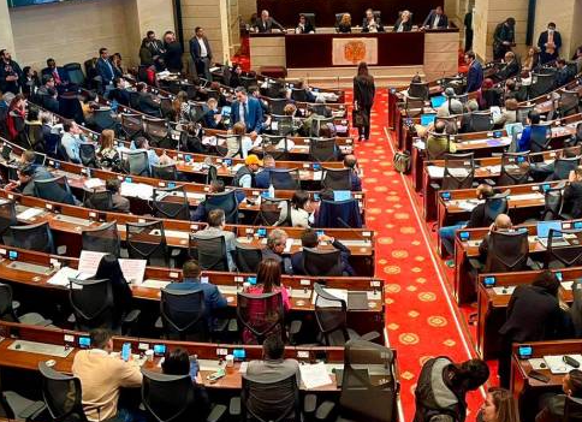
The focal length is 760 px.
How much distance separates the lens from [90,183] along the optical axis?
11.0m

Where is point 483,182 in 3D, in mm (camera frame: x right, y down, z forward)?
(2793, -415, 10901)

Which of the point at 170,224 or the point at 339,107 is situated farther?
the point at 339,107

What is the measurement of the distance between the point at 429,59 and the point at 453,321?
482 inches

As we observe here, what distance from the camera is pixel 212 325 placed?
24.9ft

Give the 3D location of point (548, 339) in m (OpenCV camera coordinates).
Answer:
(2.37, 1.18, 6.98)

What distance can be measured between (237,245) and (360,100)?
24.0 feet

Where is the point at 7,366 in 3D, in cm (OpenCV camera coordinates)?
(-243, 133, 686)

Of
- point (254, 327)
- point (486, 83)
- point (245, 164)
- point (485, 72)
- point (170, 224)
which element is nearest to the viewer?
point (254, 327)

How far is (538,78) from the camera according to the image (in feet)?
52.1

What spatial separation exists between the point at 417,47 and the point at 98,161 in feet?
34.8

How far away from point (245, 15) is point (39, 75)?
973 cm

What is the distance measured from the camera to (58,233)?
950cm

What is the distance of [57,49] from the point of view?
1830 centimetres

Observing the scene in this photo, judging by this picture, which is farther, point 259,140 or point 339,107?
point 339,107

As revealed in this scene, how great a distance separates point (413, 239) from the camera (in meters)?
10.9

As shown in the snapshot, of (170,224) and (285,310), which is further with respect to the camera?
(170,224)

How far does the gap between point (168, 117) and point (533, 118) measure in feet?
22.4

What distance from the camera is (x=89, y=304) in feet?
25.0

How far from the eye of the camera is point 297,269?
8218 millimetres

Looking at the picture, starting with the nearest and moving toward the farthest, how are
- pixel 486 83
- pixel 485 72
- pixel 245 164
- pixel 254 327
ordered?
1. pixel 254 327
2. pixel 245 164
3. pixel 486 83
4. pixel 485 72

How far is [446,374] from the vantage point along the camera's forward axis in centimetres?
539

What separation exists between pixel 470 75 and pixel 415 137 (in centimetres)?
372
